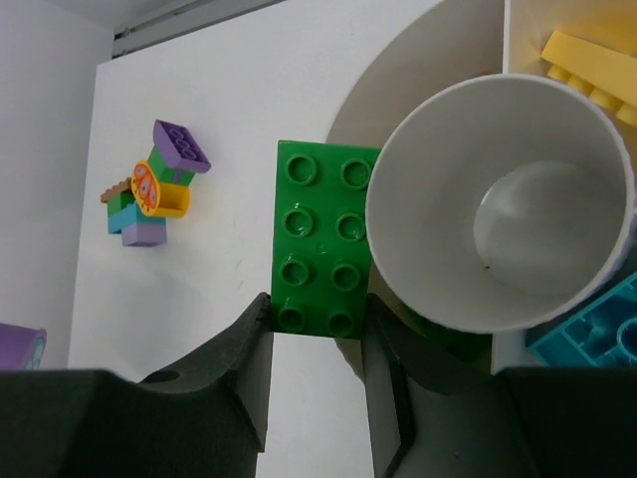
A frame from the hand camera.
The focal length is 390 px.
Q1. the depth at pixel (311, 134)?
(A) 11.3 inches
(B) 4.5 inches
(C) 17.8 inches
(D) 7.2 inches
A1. (A)

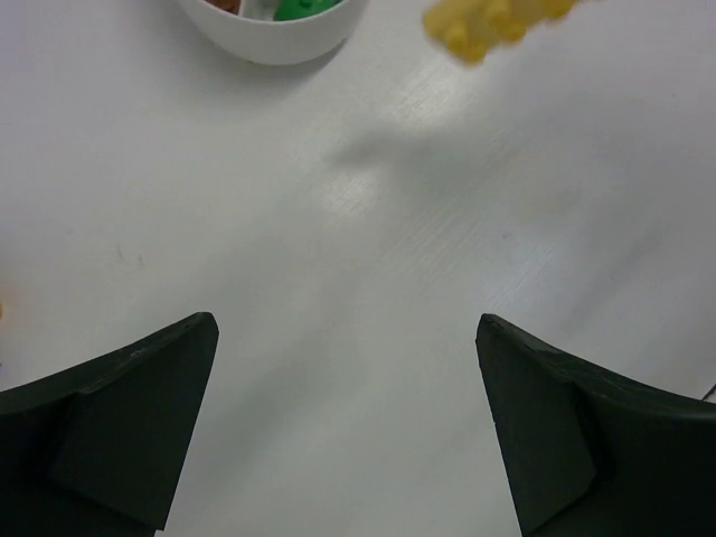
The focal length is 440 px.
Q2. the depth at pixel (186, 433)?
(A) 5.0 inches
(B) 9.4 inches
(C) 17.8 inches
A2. (A)

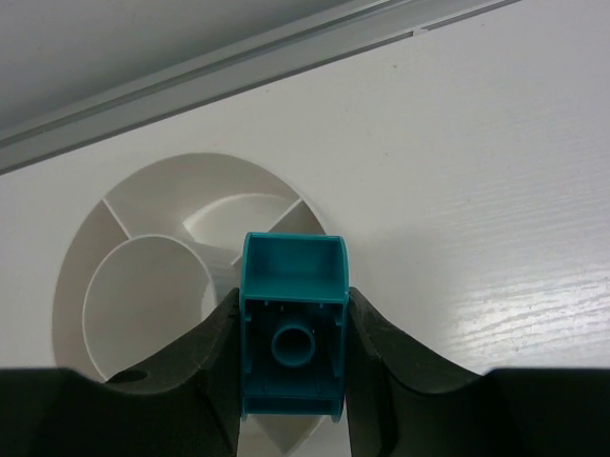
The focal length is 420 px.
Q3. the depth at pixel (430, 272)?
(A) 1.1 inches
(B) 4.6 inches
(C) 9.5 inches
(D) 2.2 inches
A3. (C)

